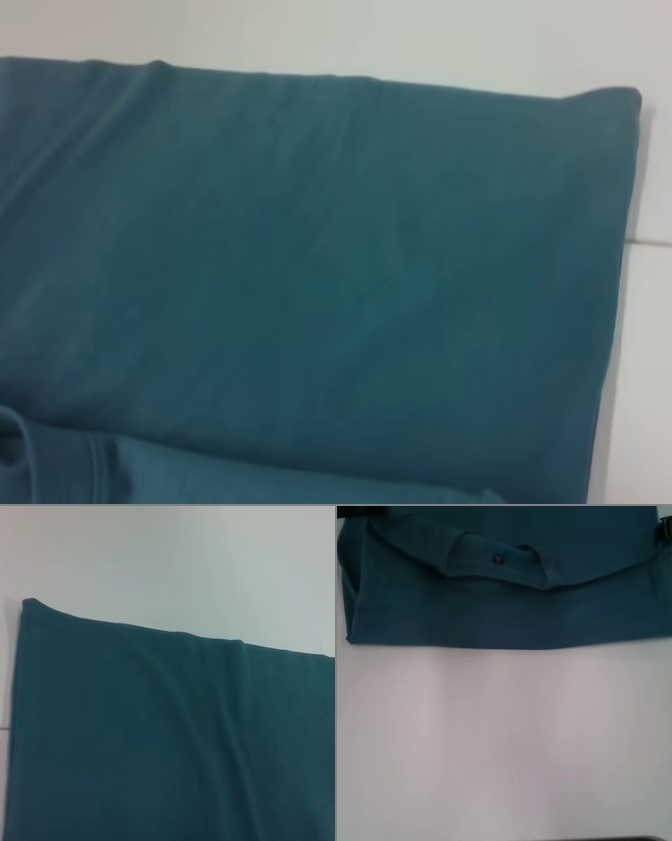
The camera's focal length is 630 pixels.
How far apart, point to point, are the spot at (562,295) and the shirt at pixel (316,273)?
4.8 in.
Report the depth value at the shirt at pixel (316,273).
13.1 in.
I'm checking: the spot at (412,249) further than 7.7 in from the camera? Yes or no?
Yes.
Estimate depth: the spot at (189,371).
12.2 in.
Of the spot at (562,295) and the spot at (263,73), which lies nearer to the camera?
The spot at (562,295).
How far is the spot at (212,406) from me, looking through this camera?
11.6 in.
What's the depth to the spot at (579,327)?
11.5 in.
